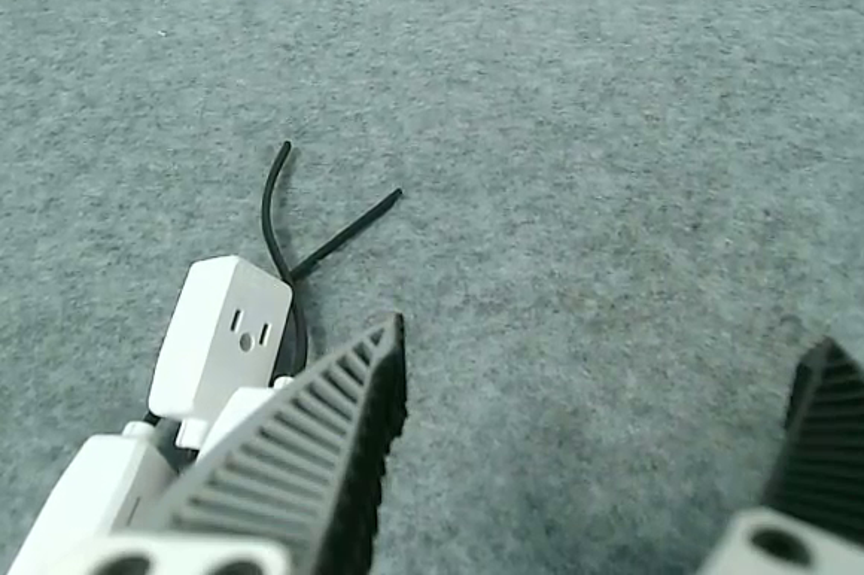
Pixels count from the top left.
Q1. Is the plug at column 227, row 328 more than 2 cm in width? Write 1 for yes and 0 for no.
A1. 1

